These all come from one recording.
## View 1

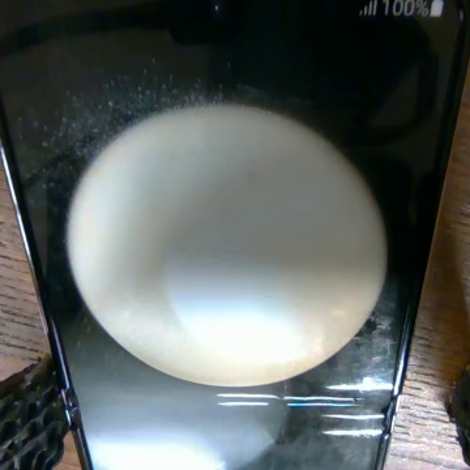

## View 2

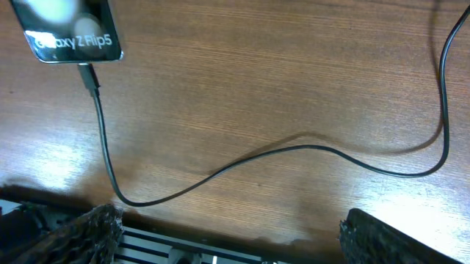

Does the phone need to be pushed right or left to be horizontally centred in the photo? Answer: Right
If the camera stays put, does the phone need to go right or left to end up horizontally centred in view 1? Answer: Left
